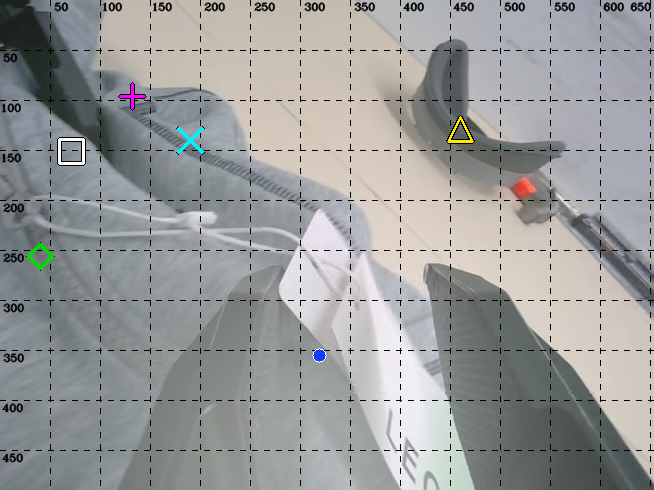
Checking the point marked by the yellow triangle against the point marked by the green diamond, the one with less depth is the point marked by the green diamond.
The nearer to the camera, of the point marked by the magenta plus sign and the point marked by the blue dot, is the point marked by the blue dot.
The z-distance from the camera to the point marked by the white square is 12.5cm.
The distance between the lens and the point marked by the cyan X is 14.9cm.
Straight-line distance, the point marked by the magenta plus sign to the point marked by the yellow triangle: 28.6cm.
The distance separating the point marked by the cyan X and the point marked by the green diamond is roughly 6.5cm.
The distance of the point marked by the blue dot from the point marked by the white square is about 10.0cm.
